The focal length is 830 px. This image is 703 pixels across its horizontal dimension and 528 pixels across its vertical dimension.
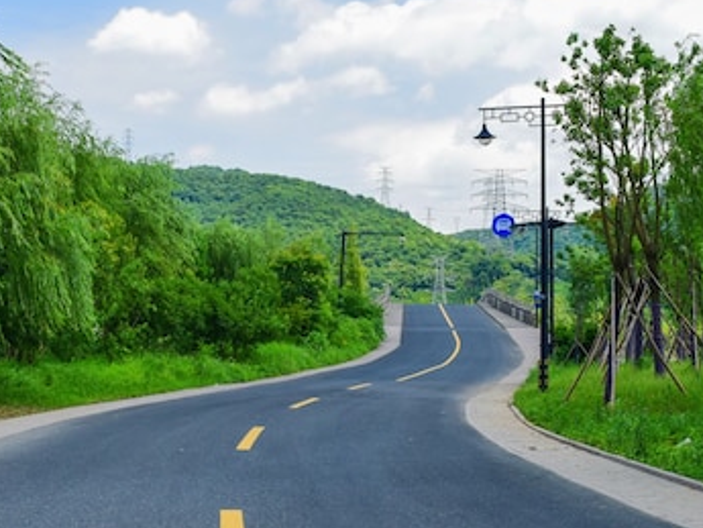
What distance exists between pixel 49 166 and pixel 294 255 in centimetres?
2488

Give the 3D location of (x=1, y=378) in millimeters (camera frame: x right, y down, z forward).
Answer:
(-8515, 2767, 19441)

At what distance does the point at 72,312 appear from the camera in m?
18.2

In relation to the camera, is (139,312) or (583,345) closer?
(139,312)

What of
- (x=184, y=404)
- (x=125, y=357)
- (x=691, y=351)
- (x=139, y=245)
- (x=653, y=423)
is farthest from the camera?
(x=139, y=245)

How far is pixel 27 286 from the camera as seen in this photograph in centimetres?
1694

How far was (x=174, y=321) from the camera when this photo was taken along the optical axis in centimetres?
2801

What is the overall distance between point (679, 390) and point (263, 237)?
116ft

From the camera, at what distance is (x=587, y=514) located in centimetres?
720

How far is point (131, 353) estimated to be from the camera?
87.6 feet

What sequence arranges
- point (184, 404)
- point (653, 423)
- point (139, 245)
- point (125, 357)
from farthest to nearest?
point (139, 245) → point (125, 357) → point (184, 404) → point (653, 423)

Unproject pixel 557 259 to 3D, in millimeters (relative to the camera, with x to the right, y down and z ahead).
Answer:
(6922, -110, 29253)

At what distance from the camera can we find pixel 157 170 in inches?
1309

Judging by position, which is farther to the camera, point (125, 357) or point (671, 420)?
point (125, 357)

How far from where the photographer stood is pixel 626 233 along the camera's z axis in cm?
2104

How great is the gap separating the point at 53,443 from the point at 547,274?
1554 centimetres

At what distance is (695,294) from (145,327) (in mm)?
16559

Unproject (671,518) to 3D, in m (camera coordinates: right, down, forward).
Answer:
(2.68, 2.16, 7.26)

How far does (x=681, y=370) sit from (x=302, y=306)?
79.9 ft

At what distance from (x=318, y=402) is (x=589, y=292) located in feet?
58.9

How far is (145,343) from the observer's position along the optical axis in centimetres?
2774

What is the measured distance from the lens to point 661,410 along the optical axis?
15447 millimetres
